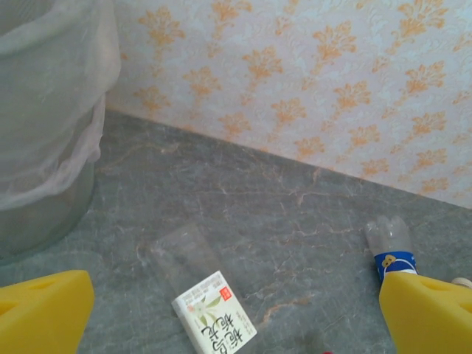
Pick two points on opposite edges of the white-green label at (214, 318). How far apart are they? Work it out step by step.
True size ≈ 6.5 cm
Opposite edges: (188, 335), (239, 303)
Size in pixels = sqrt((239 - 188)^2 + (335 - 303)^2) = 60 px
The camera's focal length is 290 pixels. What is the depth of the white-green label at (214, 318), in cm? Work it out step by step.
Depth = focal length * true size / size in pixels = 290 * 6.5 / 60 = 31.4 cm
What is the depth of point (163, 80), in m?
0.437
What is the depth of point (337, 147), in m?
0.519
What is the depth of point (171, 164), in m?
0.458
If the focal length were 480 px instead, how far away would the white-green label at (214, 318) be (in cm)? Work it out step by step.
Depth = focal length * true size / size in pixels = 480 * 6.5 / 60 = 52.0 cm
